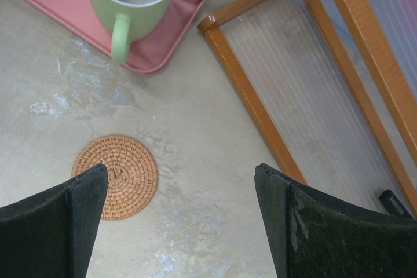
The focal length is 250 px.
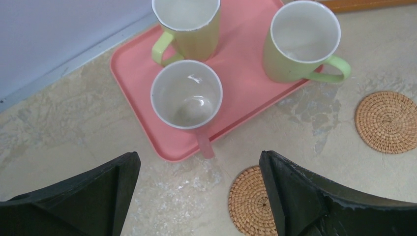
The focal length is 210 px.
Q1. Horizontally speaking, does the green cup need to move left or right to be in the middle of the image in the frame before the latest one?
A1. right

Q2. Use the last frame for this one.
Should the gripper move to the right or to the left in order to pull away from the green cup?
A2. left

